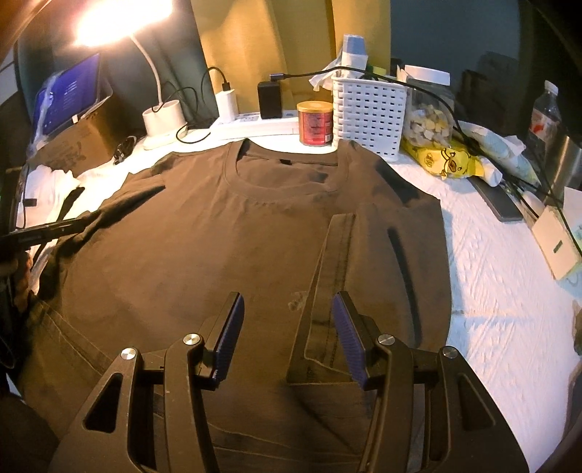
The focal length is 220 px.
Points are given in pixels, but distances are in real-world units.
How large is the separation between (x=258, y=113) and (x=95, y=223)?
0.333m

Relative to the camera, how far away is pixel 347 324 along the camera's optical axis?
0.288 feet

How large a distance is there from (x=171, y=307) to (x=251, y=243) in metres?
0.088

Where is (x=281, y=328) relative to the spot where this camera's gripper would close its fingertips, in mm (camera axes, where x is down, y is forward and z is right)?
(25, 14, -6)

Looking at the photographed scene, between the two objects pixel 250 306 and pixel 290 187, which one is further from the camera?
pixel 290 187

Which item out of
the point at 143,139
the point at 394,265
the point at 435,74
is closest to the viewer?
the point at 394,265

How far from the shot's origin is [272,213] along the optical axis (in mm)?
216

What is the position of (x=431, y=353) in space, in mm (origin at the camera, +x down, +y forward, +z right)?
(46, 66, 56)

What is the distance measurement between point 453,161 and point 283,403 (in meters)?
0.315

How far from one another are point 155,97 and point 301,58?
0.323 meters

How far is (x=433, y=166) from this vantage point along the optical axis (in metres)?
0.240

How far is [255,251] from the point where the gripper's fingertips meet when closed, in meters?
0.070

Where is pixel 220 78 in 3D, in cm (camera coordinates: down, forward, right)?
(-29.4, 32.5, -12.5)

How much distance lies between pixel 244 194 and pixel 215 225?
5.0 cm

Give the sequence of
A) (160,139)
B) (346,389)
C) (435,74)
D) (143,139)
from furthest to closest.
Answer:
(143,139), (160,139), (435,74), (346,389)

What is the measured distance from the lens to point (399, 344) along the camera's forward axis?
0.226 feet

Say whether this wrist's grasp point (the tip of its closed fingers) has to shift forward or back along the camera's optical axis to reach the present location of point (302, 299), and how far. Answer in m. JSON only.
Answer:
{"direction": "forward", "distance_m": 0.027}

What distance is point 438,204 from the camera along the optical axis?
0.198m

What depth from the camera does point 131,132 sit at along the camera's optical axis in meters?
0.427

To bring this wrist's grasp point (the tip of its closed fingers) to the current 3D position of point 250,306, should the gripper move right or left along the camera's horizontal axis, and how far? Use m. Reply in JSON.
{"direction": "left", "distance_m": 0.029}

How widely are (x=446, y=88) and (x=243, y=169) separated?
0.952 ft

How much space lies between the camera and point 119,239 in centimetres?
21.1

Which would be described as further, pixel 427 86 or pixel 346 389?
pixel 427 86

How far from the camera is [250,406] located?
107mm

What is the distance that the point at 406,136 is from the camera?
25.2 cm

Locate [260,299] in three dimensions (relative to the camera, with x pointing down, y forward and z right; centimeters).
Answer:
(4.6, 15.9, -2.0)

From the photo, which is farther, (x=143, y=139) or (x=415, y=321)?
(x=143, y=139)
